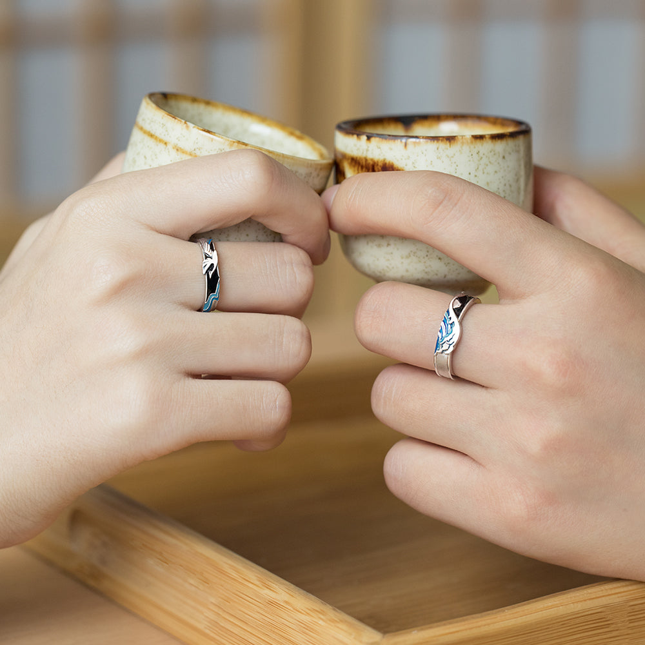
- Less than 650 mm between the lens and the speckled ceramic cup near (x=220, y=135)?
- Yes.
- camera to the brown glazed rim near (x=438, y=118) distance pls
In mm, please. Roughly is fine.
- It's roughly 390 mm from the lens.
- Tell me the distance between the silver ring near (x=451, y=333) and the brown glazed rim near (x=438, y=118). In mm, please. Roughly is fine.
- Somewhere around 95 mm.
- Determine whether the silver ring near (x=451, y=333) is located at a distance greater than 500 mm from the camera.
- No.
